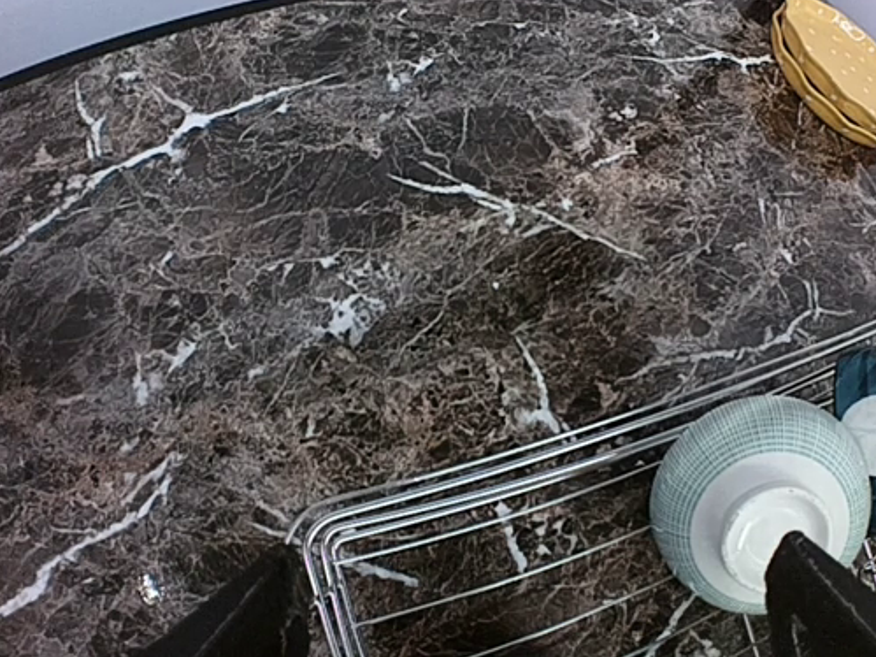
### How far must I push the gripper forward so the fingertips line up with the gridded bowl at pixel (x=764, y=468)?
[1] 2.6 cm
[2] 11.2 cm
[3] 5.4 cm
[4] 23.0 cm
2

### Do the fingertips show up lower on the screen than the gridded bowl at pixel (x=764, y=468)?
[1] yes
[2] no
1

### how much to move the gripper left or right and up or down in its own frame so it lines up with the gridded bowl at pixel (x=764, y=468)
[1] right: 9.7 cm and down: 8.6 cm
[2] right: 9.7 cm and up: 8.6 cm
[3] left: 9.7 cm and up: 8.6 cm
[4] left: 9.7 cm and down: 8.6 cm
1

